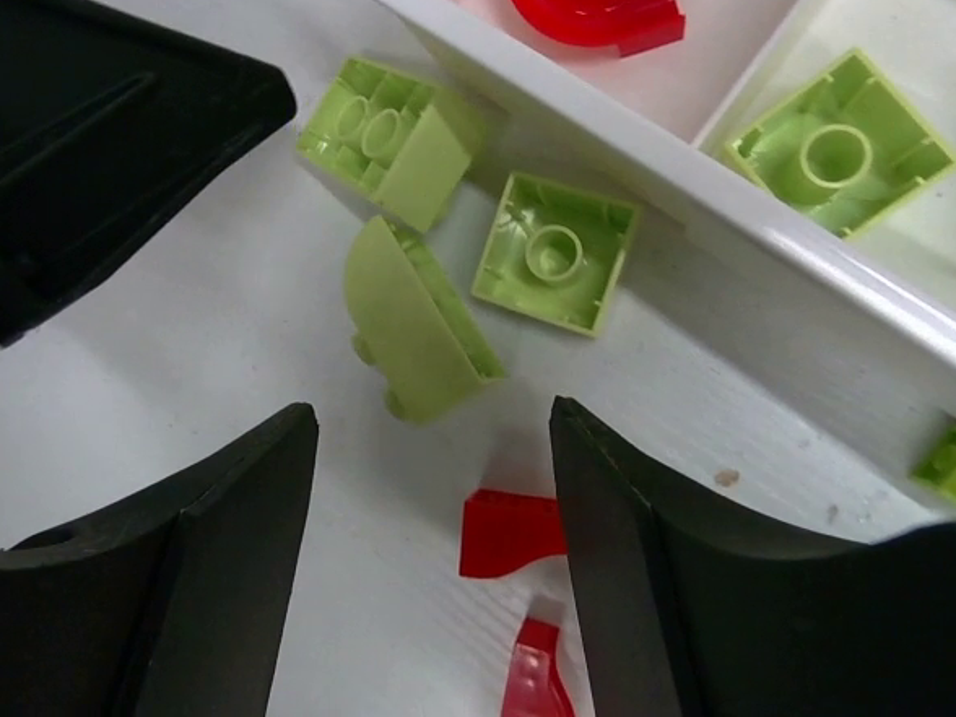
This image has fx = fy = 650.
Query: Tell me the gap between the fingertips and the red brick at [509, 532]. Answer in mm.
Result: 37
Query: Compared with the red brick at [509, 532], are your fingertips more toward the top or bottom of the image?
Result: top
